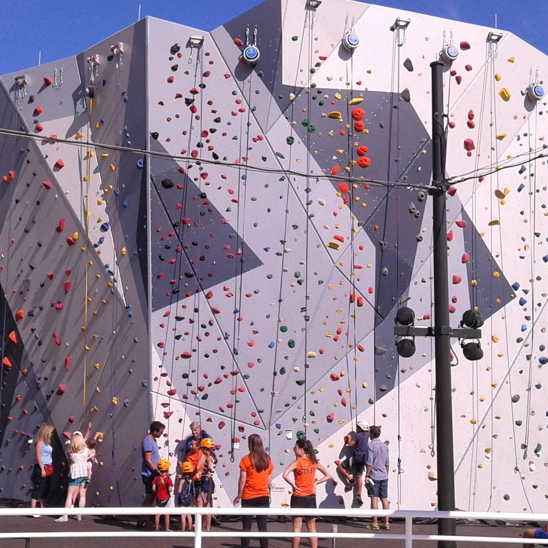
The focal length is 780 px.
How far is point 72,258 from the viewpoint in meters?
13.6

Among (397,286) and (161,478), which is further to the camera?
(397,286)

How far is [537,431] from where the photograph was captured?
47.0 ft

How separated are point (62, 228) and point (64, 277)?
0.88 meters

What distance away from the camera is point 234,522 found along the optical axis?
12414mm

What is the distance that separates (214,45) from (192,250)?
11.9ft

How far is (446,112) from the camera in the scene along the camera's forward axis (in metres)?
14.5

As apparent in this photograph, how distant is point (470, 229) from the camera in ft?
47.0

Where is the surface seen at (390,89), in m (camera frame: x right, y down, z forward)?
(2.10, -3.33, 14.05)

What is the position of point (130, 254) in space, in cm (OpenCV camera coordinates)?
(-241, -33, 1309)

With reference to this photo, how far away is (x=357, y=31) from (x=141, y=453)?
27.0ft

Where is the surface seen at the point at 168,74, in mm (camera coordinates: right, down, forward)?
(-1788, -3392, 13227)

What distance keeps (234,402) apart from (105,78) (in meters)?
6.11

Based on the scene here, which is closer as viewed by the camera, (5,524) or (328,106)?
(5,524)

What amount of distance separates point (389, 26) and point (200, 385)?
24.0 ft

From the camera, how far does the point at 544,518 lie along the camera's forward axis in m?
6.73

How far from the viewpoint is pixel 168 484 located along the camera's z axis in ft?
37.4

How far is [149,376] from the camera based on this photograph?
1257 centimetres

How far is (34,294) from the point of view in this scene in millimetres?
13984

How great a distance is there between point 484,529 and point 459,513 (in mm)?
6674
